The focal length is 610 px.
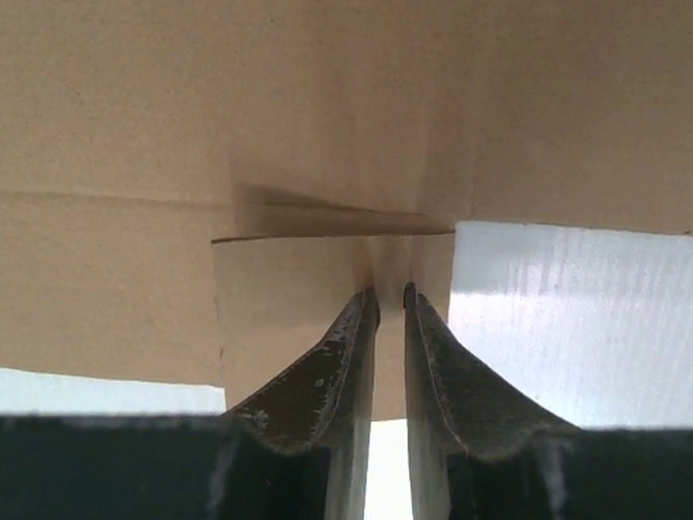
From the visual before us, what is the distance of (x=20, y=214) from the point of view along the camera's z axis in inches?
6.10

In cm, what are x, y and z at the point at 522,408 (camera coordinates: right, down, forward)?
(2.3, 1.9, 7.7)

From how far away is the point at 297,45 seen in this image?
0.403ft

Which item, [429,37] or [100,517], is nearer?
[100,517]

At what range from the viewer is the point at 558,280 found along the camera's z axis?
0.14 m

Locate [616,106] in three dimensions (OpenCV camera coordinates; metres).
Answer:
(0.056, -0.031, 0.118)

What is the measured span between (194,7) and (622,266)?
0.370 ft

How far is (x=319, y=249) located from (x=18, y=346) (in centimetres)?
9.6

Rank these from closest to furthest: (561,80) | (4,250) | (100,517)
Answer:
1. (100,517)
2. (561,80)
3. (4,250)

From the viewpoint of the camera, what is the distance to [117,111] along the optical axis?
137 millimetres

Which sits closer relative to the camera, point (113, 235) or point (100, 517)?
point (100, 517)

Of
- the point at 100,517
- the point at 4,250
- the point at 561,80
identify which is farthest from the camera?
the point at 4,250

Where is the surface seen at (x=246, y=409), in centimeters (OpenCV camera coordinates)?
(-1.3, 2.0, 7.9)

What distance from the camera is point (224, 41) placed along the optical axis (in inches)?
4.94

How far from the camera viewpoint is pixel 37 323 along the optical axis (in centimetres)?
17.1

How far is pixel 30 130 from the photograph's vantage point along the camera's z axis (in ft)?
0.47

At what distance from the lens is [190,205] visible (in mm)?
145

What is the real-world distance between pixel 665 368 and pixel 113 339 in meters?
0.15

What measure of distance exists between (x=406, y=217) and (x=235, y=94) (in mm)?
46

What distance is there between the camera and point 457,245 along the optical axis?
139mm

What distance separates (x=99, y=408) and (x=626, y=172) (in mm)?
160

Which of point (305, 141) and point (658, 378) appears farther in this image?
point (658, 378)

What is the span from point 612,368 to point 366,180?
8.4 cm
